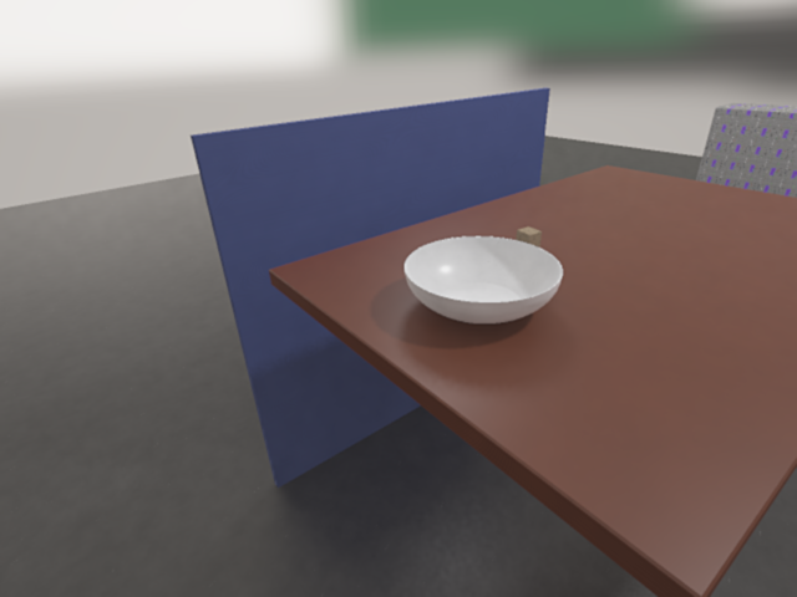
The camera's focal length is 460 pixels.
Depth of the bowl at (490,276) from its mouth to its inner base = 0.05 meters
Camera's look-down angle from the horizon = 29°
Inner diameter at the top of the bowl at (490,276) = 0.20 meters
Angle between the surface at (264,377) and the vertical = 0°
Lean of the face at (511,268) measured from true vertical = 47°
